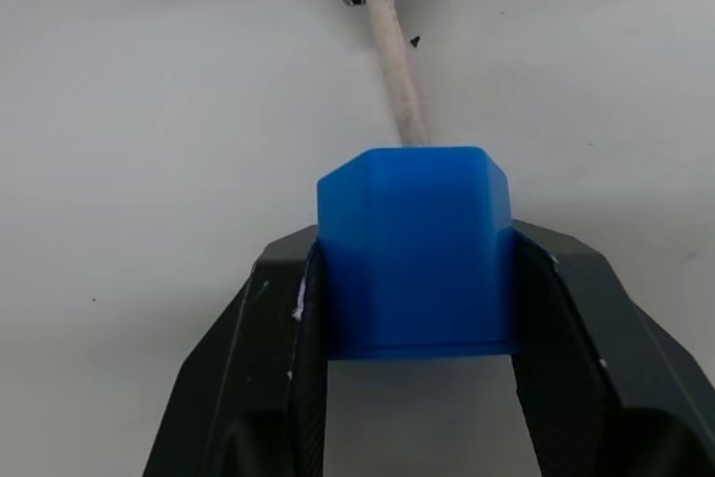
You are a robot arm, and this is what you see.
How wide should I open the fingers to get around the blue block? 28 mm
